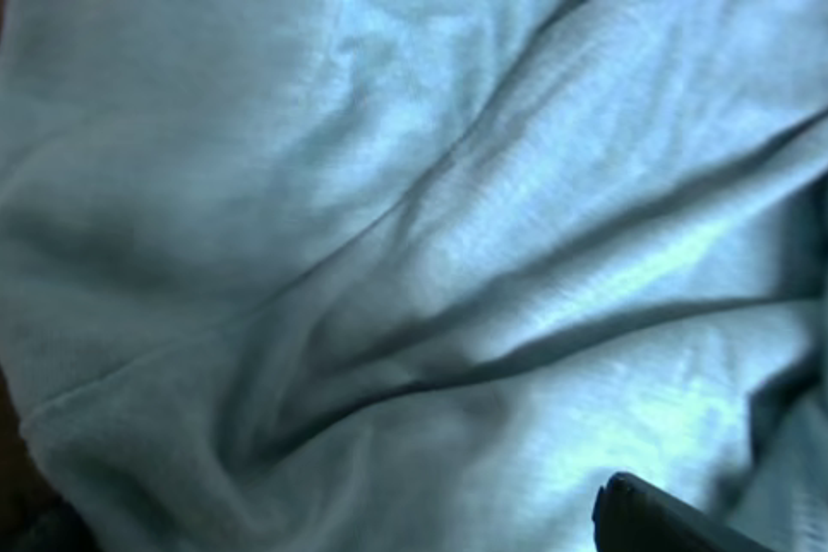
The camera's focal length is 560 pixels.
I need to center on the cloth at column 427, row 258. Shift left or right?
Right.
Along the approach direction, how far must the gripper still advance to reach the cloth at column 427, row 258 (millimetres)?
Approximately 49 mm.
Is moving up or moving down in the wrist cam view what aims the gripper at the cloth at column 427, row 258?
Up.
